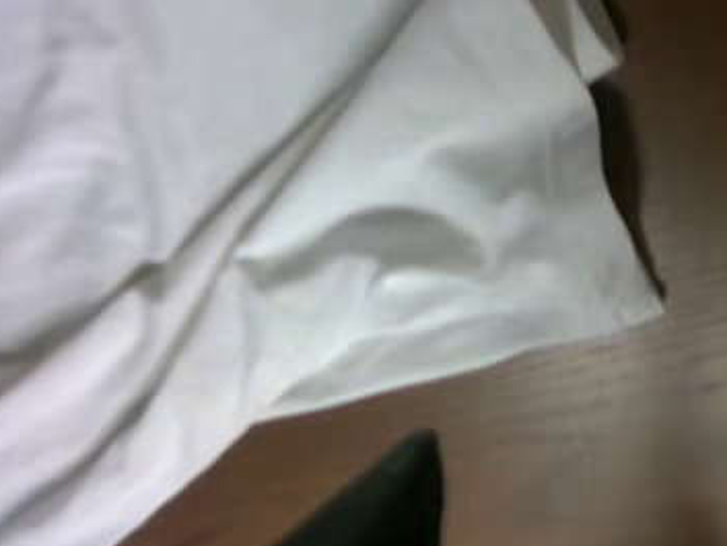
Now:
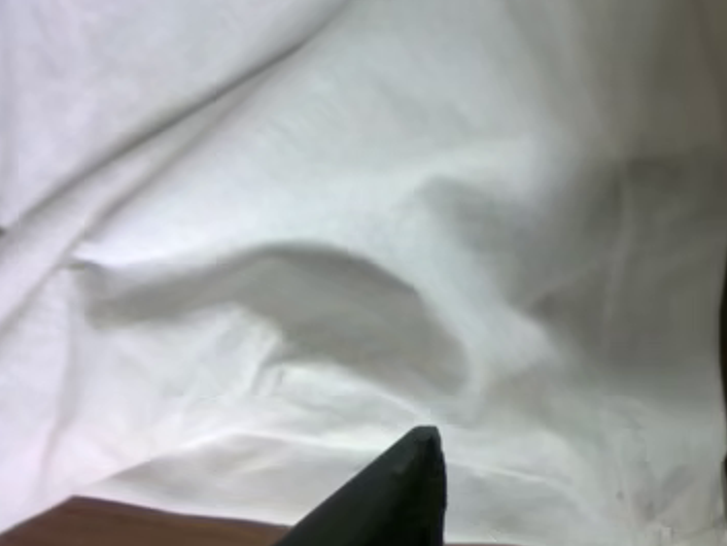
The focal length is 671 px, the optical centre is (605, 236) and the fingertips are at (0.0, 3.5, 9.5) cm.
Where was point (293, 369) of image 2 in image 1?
[388, 279]
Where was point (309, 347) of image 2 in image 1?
[394, 263]
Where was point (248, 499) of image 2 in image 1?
[373, 378]
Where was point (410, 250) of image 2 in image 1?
[432, 193]
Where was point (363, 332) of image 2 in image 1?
[420, 247]
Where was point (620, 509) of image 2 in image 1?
[590, 297]
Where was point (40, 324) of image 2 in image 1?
[222, 305]
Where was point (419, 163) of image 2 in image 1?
[424, 144]
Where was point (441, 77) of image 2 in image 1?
[425, 95]
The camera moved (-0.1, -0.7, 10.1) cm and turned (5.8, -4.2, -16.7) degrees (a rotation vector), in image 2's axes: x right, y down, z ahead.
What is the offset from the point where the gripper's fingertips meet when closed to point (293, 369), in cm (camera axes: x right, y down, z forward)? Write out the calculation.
Match in image 1: (388, 279)
Lens distortion: small
Corrected for the turn = (388, 279) rotated by (-5.8, 4.2, 16.7) degrees = (426, 289)
Shift in x = 426 - 293 = 133 px
Pixels from centre = 426 - 605 = -179 px
Depth = (focal length · move right - pixels from centre · move ahead) / shift = (671 · (-0.1) - (-179) · 10.1) / 133 = (-67.1 - (-1807.9)) / 133 = 1740.8 / 133 = 13.1 cm
Right of the camera = (x - centre x) · depth / focal length = (293 - 605) · 13.1 / 671 = -6.1 cm
Down from the camera = (y - centre y) · depth / focal length = (369 - 236) · 13.1 / 671 = 2.6 cm
Offset = (right, down, depth) - fingertips = (-6.1, 2.6, 13.1) - (0.0, 3.5, 9.5) = (-6.1, -0.9, 3.6) cm
Between the fingers? no
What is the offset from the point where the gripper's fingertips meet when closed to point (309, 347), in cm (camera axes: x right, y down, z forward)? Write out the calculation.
Match in image 1: (394, 263)
Lens distortion: small
Corrected for the turn = (394, 263) rotated by (-5.8, 4.2, 16.7) degrees = (437, 275)
Shift in x = 437 - 309 = 128 px
Pixels from centre = 437 - 605 = -168 px
Depth = (focal length · move right - pixels from centre · move ahead) / shift = (671 · (-0.1) - (-168) · 10.1) / 128 = (-67.1 - (-1696.8)) / 128 = 1629.7 / 128 = 12.7 cm
Right of the camera = (x - centre x) · depth / focal length = (309 - 605) · 12.7 / 671 = -5.6 cm
Down from the camera = (y - centre y) · depth / focal length = (347 - 236) · 12.7 / 671 = 2.1 cm
Offset = (right, down, depth) - fingertips = (-5.6, 2.1, 12.7) - (0.0, 3.5, 9.5) = (-5.6, -1.4, 3.2) cm
Between the fingers? no
